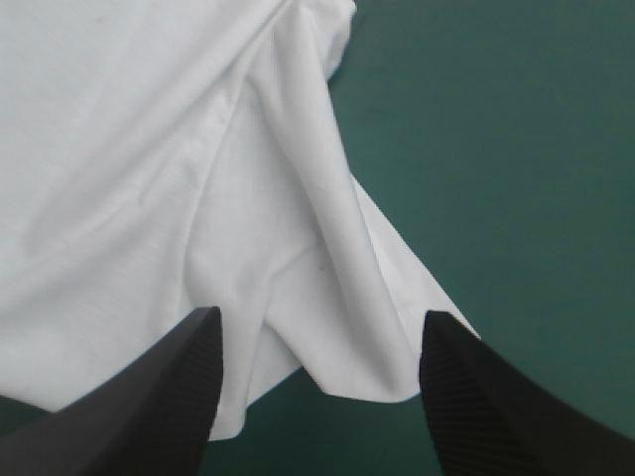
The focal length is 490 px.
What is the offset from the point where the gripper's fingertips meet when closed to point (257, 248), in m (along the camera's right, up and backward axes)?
(-0.030, 0.016, -0.116)

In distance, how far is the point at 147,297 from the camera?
0.774ft

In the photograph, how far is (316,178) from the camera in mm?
236

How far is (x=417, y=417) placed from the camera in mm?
243

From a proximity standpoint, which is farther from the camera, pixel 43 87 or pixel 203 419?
pixel 43 87

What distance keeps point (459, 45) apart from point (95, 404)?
233 millimetres

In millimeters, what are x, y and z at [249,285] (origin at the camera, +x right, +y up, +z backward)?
(-32, -34, -236)

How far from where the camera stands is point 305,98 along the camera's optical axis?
0.237 m

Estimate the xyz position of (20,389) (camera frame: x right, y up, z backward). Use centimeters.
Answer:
(-14.2, -8.4, -23.7)

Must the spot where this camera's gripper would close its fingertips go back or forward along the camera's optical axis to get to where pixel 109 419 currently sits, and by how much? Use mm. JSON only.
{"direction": "back", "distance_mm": 50}

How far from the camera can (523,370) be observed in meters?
0.244

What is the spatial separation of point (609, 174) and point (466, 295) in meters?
0.093

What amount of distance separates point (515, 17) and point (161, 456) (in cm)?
25.2

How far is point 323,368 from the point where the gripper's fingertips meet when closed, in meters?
0.122

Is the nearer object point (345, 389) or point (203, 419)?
point (203, 419)

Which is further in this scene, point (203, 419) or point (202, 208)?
point (202, 208)

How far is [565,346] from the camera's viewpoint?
244mm

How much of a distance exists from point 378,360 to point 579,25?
0.195 m

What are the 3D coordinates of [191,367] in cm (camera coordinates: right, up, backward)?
(-2.4, -3.0, -9.6)

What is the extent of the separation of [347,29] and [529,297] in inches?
6.33

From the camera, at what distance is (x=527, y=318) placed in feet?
0.802

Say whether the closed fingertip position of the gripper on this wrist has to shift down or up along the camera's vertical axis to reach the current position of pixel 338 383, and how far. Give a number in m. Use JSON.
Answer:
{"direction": "down", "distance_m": 0.049}

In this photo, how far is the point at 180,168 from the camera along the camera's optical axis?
0.241 metres

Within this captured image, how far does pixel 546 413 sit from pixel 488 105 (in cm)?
19.8

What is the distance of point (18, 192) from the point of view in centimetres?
24.1
